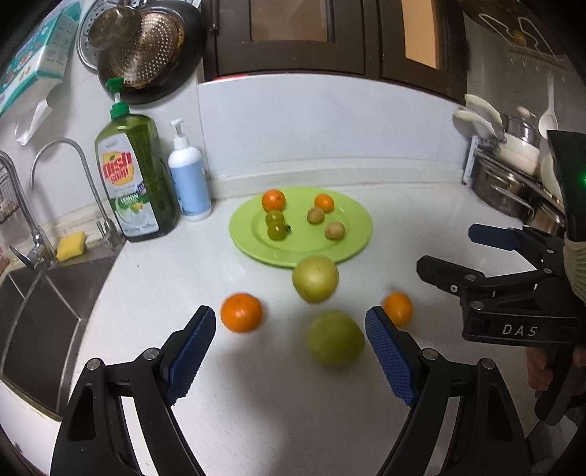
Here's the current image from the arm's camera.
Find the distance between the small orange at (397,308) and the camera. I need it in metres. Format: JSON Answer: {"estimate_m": 0.198}
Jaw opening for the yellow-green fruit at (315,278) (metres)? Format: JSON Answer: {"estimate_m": 0.048}
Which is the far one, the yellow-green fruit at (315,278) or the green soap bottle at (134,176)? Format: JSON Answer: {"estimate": "green soap bottle"}
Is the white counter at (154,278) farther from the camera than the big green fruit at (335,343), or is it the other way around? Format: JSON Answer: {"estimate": "white counter"}
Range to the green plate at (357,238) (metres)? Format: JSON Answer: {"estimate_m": 0.307}
